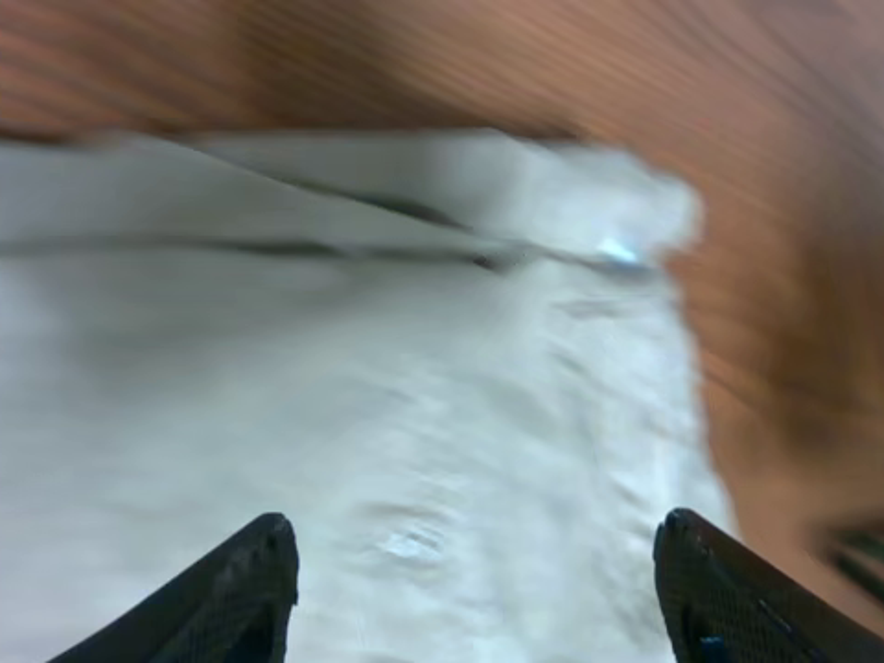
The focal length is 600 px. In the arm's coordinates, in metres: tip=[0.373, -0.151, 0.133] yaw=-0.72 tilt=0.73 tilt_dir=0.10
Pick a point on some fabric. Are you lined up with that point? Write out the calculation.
Fabric: at (323, 328)
Spot straight below the gripper: (271, 441)
Error right in the picture: about 0.018 m
Error up in the picture: about 0.042 m
Picture right, in the arm's axes = (cos(yaw), sin(yaw)) = (cos(-0.72), sin(-0.72)) = (0.752, -0.659)
Picture up, in the arm's axes = (-sin(yaw), cos(yaw)) = (0.659, 0.752)
Move = error right * picture right + error up * picture up = 0.018 * (0.752, -0.659) + 0.042 * (0.659, 0.752) = (0.041, 0.020) m
New position = tip + move = (0.373, -0.151) + (0.041, 0.020) = (0.414, -0.131) m
Length of the move = sqrt(0.041^2 + 0.020^2) = 0.046 m
Lined up (within 0.02 m)? 0.046 >= 0.02, so no
